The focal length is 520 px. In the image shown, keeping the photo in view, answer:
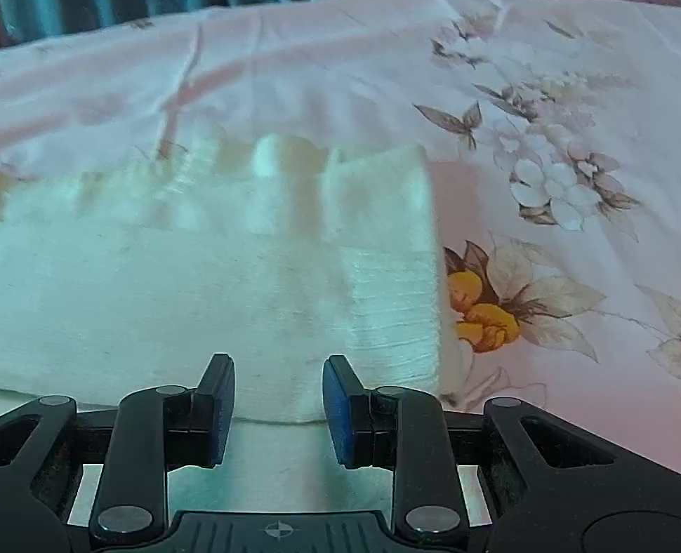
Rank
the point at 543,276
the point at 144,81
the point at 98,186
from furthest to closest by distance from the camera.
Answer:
the point at 144,81 → the point at 98,186 → the point at 543,276

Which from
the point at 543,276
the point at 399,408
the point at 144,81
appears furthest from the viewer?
the point at 144,81

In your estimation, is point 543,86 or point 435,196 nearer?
point 435,196

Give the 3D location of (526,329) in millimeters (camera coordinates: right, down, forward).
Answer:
(88, 26, 236)

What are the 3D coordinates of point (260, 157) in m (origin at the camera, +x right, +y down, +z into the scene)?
(-0.046, -0.069, 0.297)

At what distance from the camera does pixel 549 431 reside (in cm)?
8.3

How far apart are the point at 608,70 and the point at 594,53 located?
33mm

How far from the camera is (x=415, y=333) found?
0.220m

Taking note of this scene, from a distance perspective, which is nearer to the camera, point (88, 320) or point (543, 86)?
point (88, 320)

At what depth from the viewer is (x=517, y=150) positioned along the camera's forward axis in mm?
326

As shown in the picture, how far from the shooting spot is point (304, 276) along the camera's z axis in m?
0.239

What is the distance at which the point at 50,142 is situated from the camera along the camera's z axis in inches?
12.81

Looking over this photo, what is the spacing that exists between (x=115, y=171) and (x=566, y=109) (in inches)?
12.87

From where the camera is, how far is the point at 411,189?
0.284 m

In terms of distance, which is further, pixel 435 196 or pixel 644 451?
pixel 435 196

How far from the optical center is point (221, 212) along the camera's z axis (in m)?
0.265

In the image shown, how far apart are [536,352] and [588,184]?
0.455 ft

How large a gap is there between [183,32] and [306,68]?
0.134 m

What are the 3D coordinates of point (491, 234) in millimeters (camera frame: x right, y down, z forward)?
(83, -22, 278)

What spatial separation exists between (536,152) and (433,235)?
4.80 inches

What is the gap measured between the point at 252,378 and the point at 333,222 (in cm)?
9.6

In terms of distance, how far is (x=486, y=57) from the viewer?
40.9 centimetres

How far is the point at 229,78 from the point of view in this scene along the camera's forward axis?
0.376m
